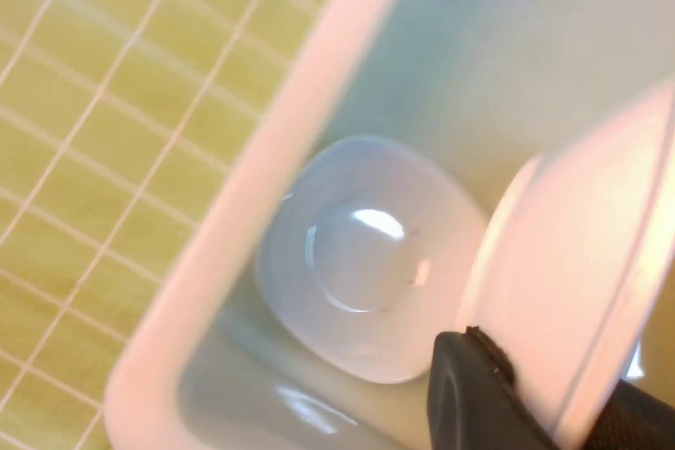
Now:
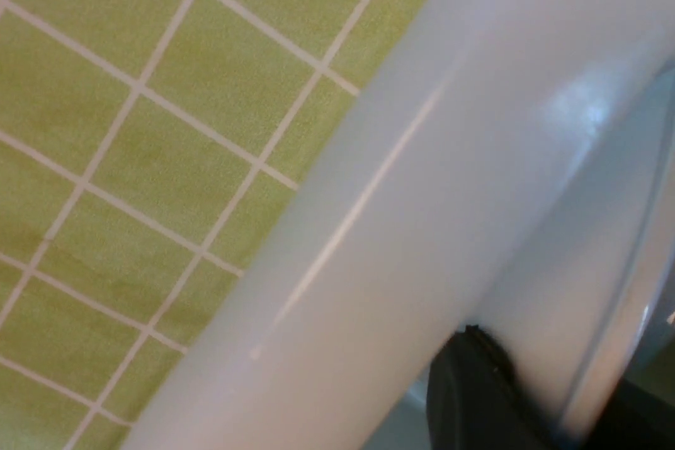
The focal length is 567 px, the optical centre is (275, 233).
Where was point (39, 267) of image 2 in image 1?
[71, 304]
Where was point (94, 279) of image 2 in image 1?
[106, 312]
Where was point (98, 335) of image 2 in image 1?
[107, 352]
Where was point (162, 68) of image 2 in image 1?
[154, 180]
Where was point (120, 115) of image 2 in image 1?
[128, 207]
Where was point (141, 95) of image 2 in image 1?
[141, 196]
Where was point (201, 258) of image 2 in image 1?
hidden
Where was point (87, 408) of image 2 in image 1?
[96, 409]
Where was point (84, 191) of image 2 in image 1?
[104, 253]
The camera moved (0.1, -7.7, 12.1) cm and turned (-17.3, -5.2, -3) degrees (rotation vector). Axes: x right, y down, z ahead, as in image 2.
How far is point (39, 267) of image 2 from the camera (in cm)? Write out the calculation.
Same point in image 1: (71, 304)
Lens distortion: small
With the camera's turn undone = (71, 304) rotated by (17.3, 5.2, 3) degrees = (127, 122)
Disparity in y = 122 − 267 = -145 px
Pixels from centre = 122 − 233 = -111 px
Depth = (focal length × move down − pixels from centre × move ahead) ÷ disparity = (567 × (-7.7) − (-111) × 12.1) ÷ (-145) = (-4365.9 − (-1343.1)) ÷ (-145) = -3022.8 ÷ (-145) = 20.8 cm
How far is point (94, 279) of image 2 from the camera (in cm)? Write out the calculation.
Same point in image 1: (106, 312)
Lens distortion: small
With the camera's turn undone = (106, 312) rotated by (17.3, 5.2, 3) degrees = (161, 132)
Disparity in y = 132 − 279 = -147 px
Pixels from centre = 132 − 233 = -101 px
Depth = (focal length × move down − pixels from centre × move ahead) ÷ disparity = (567 × (-7.7) − (-101) × 12.1) ÷ (-147) = (-4365.9 − (-1222.1)) ÷ (-147) = -3143.8 ÷ (-147) = 21.4 cm
